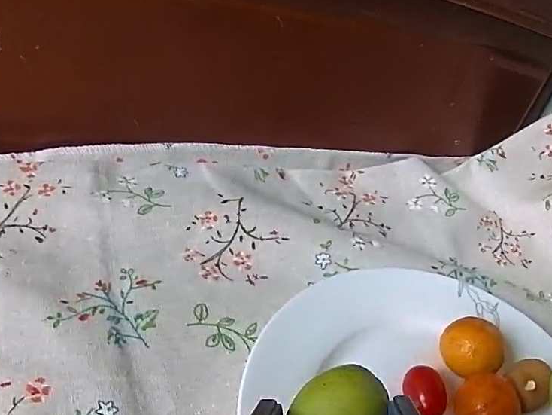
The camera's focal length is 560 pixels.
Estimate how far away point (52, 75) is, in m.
0.262
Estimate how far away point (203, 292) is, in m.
0.268
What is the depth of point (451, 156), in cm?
41.5
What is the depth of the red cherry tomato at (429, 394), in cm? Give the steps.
Actual span ≈ 2.6 cm
Edges: (409, 368), (443, 412)
Span in pixels = √((443 − 409)² + (412 − 368)²) = 56 px
Distance from the camera = focal length × actual span / span in pixels = 560 × 2.6 / 56 = 26.0 cm
